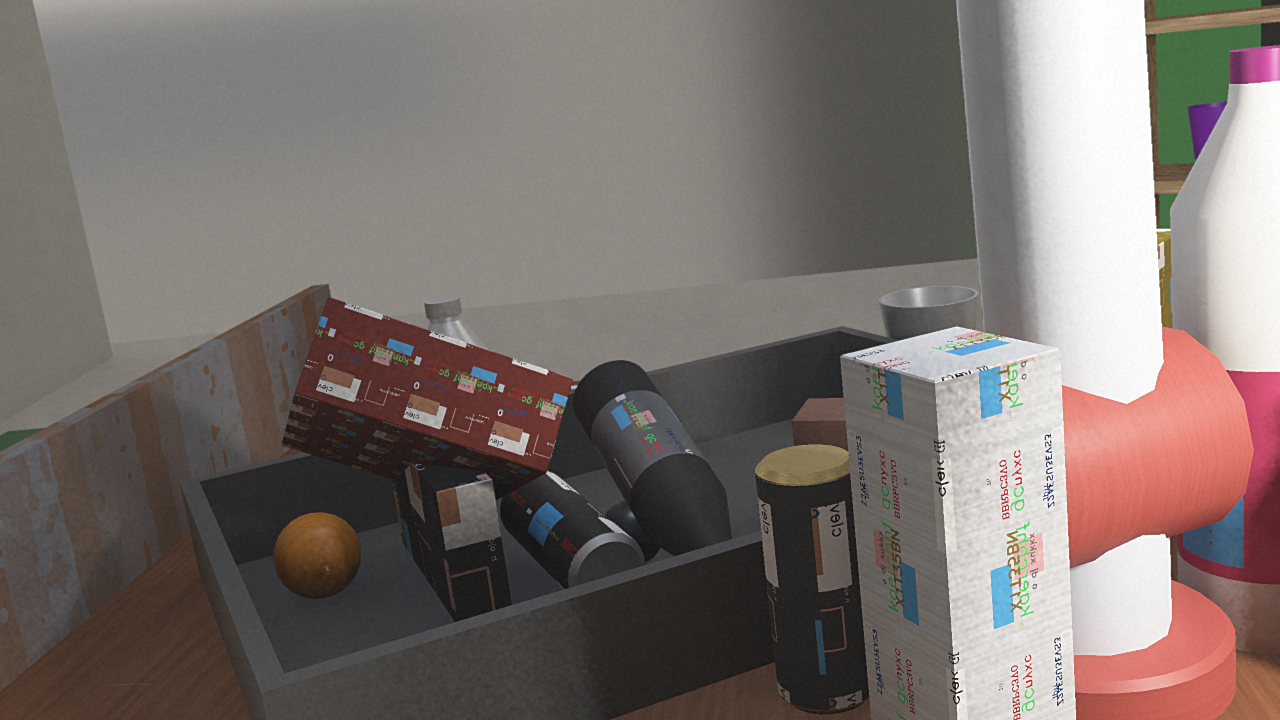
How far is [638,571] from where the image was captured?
0.686 m

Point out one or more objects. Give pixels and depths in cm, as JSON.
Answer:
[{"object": "bottle", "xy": [652, 459], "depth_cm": 82.3}, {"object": "can", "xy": [813, 578], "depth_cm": 64.0}]

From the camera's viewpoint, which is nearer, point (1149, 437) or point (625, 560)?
point (1149, 437)

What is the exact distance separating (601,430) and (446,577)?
0.477ft

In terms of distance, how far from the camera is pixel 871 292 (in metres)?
4.815

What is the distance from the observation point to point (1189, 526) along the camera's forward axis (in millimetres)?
622

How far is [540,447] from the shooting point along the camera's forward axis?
2.528 feet

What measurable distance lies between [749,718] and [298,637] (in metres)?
0.325

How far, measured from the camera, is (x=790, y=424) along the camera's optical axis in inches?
45.29

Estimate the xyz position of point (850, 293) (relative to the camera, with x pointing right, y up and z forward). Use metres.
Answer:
(0.807, 0.255, 4.844)

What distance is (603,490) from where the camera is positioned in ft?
3.403

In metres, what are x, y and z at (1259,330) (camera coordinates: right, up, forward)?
(0.308, 0.015, 0.628)

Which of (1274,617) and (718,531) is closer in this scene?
(1274,617)

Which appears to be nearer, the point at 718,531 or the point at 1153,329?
the point at 1153,329

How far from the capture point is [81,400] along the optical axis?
4.649 meters

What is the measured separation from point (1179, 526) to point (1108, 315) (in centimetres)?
11.8

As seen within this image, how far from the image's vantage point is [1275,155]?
618 mm

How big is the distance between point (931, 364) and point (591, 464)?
23.29 inches
